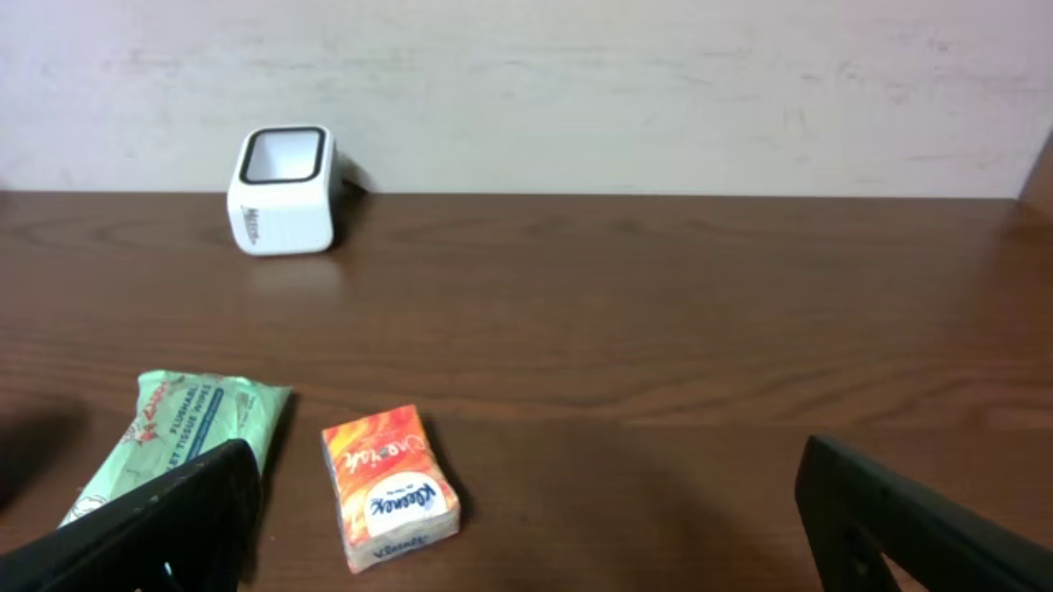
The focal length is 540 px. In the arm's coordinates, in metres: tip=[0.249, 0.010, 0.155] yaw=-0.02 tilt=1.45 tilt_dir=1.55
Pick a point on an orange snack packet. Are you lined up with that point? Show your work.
Orange snack packet: at (397, 499)
Where the gripper would land if lowered vertically: below the image
Offset right in the image ≈ -0.060 m
Offset up in the image ≈ 0.094 m
Image right, in the arm's axes = (cos(yaw), sin(yaw)) = (cos(-0.02), sin(-0.02)) = (1.000, -0.020)
Image up, in the arm's axes = (-sin(yaw), cos(yaw)) = (0.020, 1.000)
Move = offset right · image right + offset up · image up = -0.060 · (1.000, -0.020) + 0.094 · (0.020, 1.000) = (-0.058, 0.095) m
Goal = tip + move = (0.249, 0.010) + (-0.058, 0.095) = (0.191, 0.105) m
Distance to move = √((-0.058)² + 0.095²) = 0.111 m
Lined up (within 0.02 m)? 0.111 ≥ 0.02, so no
